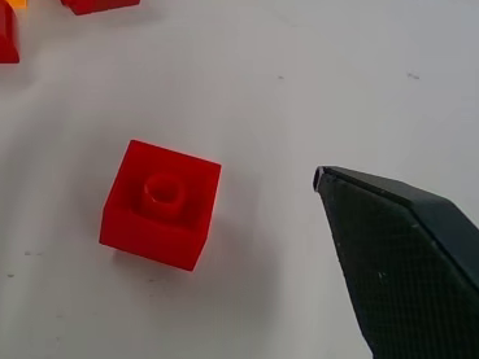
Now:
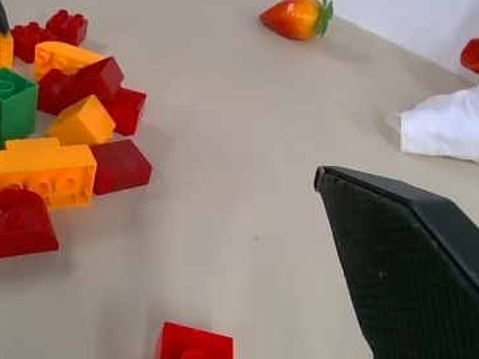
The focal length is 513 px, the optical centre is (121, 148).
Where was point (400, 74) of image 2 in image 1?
out of view
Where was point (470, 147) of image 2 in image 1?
out of view
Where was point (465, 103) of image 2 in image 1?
out of view
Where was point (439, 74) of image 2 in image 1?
out of view
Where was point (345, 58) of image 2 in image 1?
out of view
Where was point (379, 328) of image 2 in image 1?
on the gripper
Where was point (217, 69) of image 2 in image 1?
out of view
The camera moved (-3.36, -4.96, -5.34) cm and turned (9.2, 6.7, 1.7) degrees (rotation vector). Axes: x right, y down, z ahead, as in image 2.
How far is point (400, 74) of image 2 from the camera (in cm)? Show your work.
In image 1: out of view, so can't triangulate
Depth ≈ 56.7 cm
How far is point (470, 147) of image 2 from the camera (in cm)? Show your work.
In image 1: out of view, so can't triangulate
Depth ≈ 42.3 cm
